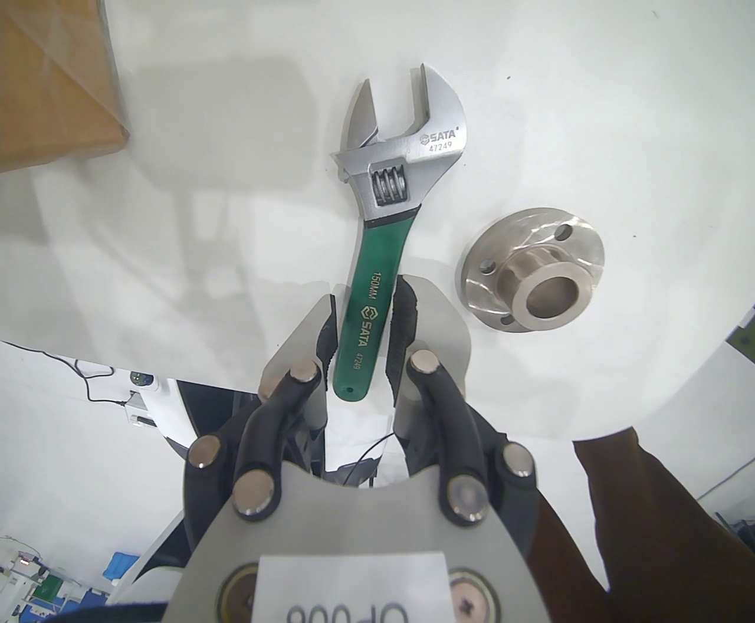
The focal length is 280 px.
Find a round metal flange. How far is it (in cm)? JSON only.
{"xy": [533, 271], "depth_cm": 9.9}
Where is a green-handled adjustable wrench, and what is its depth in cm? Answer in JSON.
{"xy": [391, 176], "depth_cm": 10.2}
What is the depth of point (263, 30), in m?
0.087
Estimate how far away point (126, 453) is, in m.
1.361
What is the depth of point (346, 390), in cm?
14.8
